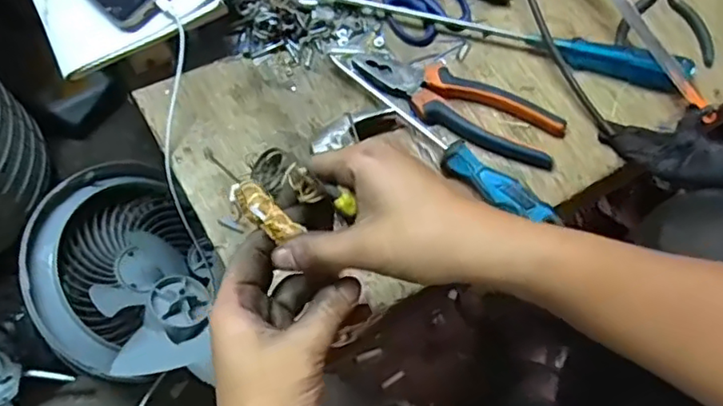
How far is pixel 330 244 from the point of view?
304mm

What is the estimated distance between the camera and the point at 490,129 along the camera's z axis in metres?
0.526

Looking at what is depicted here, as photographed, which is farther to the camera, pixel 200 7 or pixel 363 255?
pixel 200 7

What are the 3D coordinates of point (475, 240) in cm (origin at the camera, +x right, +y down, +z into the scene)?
(5.5, 1.8, 29.0)

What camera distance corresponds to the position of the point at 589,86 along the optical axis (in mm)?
532

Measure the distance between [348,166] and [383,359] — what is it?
20.35 inches

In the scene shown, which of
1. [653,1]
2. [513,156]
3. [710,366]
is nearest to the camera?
[710,366]

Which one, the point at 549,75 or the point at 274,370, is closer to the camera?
the point at 274,370

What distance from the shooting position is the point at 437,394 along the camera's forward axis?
0.752 m

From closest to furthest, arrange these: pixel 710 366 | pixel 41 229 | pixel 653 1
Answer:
pixel 710 366 < pixel 653 1 < pixel 41 229

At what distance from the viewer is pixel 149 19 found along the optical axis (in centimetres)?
51.0

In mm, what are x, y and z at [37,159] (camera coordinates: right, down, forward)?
(-436, -59, 804)

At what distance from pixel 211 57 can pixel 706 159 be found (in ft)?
1.476

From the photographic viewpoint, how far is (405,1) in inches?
22.02

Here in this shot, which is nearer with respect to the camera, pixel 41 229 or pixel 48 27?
pixel 48 27

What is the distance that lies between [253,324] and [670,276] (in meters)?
0.207

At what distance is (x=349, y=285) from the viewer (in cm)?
32.7

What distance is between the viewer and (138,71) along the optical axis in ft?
1.781

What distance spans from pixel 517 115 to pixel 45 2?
425 mm

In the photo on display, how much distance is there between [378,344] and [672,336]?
531 millimetres

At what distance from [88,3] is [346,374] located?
20.12 inches

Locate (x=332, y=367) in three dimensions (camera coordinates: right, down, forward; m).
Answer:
(-0.038, 0.213, 0.774)

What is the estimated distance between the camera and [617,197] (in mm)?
752
